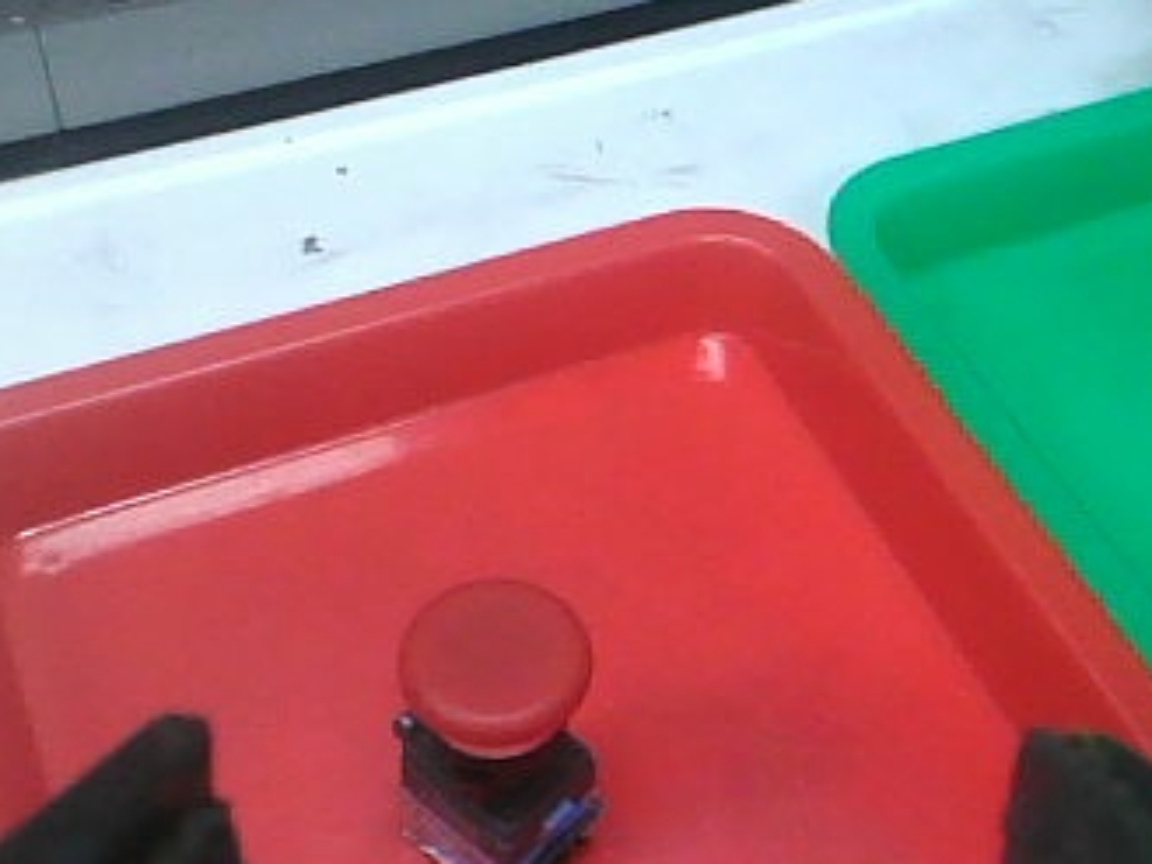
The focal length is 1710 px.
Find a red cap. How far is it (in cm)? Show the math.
Pixel: (495, 659)
Opposite edges: (411, 625), (577, 707)
Size in the image = sqrt((577 - 411)^2 + (707 - 625)^2) = 185 px
Real size ≈ 3.7 cm
Distance = focal length * real size / size in the image = 1710 * 3.7 / 185 = 34.2 cm
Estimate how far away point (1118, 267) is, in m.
0.534
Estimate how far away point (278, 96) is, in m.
0.565
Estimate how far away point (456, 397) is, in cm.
47.6
